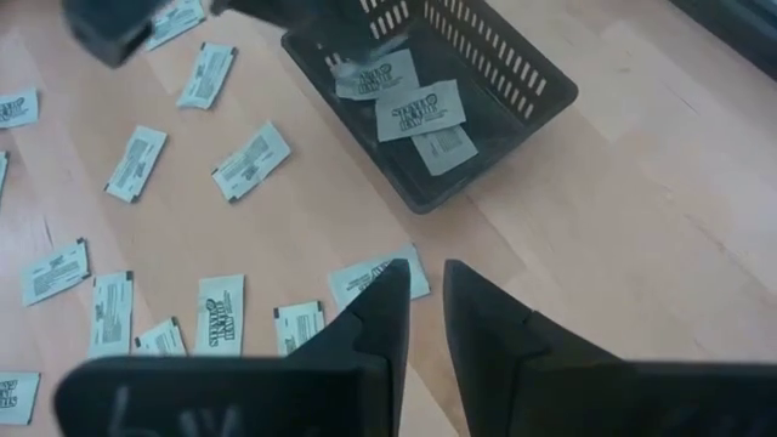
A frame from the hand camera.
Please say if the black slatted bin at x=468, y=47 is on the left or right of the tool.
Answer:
right
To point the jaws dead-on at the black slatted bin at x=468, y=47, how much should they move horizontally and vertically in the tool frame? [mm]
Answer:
45 mm to the right; 70 mm up
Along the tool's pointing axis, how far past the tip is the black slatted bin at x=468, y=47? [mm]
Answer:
200 mm
